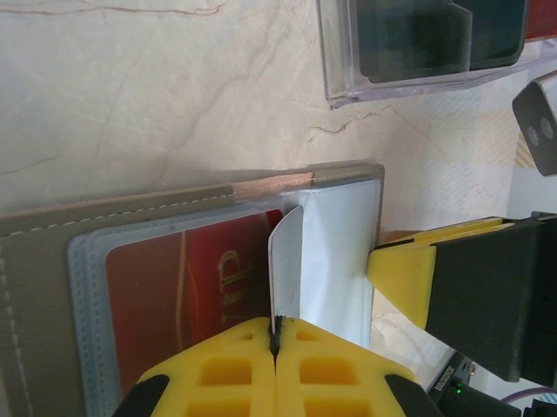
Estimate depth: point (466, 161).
Around 11.7 inches.
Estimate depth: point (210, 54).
Around 3.7 inches.
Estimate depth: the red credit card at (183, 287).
Around 3.6 inches.
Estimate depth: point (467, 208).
Around 12.8 inches.
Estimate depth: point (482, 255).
Around 5.0 inches.
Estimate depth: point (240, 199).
Around 4.2 inches.
